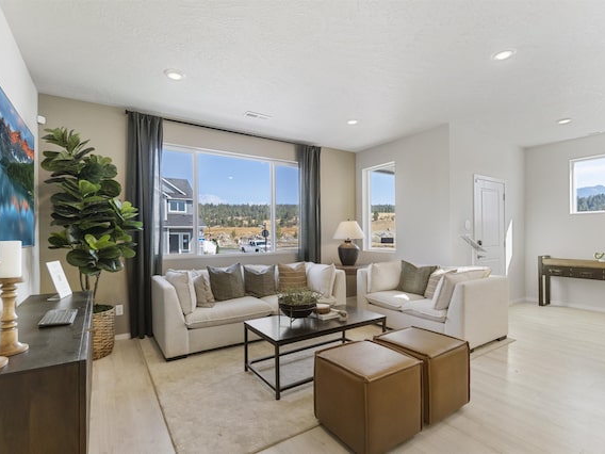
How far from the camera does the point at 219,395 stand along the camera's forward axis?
2436 millimetres

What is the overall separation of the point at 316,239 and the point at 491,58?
3.32 meters

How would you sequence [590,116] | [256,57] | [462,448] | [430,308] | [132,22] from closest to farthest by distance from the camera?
1. [462,448]
2. [132,22]
3. [256,57]
4. [430,308]
5. [590,116]

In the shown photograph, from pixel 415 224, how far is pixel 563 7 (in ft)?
10.1

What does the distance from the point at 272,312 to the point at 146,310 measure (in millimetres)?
1499

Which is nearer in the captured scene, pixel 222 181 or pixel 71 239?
pixel 71 239

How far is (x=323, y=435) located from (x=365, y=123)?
3609mm

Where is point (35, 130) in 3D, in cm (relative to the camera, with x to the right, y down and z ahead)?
(-262, -95, 315)

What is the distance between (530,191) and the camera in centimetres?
554

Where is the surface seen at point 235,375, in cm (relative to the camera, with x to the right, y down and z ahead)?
(-58, 129, 278)

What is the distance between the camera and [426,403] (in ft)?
6.62

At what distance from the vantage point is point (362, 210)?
578cm

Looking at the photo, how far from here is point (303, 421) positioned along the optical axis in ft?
6.90

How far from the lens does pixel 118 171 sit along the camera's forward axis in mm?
3732

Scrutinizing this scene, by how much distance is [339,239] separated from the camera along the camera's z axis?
5392 mm

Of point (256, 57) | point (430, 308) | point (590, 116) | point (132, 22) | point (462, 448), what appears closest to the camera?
point (462, 448)

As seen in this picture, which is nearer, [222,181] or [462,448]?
[462,448]

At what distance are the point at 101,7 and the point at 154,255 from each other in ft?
8.38

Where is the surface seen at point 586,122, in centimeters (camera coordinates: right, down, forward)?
(376, -139, 421)

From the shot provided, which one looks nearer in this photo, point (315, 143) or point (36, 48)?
point (36, 48)

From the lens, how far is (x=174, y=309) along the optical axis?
10.2 feet

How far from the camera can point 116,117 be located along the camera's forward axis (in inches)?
146

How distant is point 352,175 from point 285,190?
141cm
